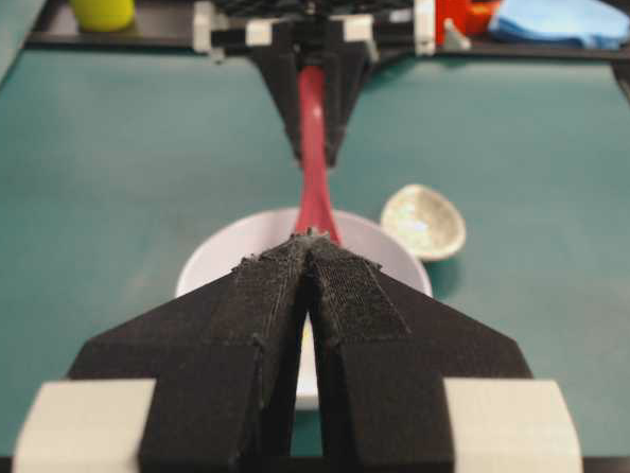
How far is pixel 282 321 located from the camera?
0.074 m

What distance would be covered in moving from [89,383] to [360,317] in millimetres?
26

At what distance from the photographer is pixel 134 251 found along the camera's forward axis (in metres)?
0.476

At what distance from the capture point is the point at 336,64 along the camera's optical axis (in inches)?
11.43

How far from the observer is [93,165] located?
55.2 cm

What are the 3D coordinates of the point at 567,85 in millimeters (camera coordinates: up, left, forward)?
(149, -250, 669)

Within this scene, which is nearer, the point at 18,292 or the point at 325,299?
the point at 325,299

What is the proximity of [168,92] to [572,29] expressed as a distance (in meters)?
0.445

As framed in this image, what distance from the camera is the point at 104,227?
49.5 centimetres

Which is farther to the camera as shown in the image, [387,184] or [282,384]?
[387,184]

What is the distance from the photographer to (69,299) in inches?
17.35

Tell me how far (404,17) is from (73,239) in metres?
0.296

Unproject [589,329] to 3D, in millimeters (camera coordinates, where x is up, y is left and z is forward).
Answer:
(-59, -173, 429)

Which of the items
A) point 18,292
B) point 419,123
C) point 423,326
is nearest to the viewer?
point 423,326

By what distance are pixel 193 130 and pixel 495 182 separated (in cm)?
26.3

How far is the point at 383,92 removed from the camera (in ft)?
2.140

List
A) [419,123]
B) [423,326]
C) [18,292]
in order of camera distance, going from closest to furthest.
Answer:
[423,326], [18,292], [419,123]

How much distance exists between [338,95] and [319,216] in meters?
0.068

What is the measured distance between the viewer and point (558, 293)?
45.4 cm

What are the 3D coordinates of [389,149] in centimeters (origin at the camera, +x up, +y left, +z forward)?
(7.5, -6.4, 57.8)

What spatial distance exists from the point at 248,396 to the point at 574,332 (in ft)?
1.353

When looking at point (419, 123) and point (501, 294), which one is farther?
point (419, 123)

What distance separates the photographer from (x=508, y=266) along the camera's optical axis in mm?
471
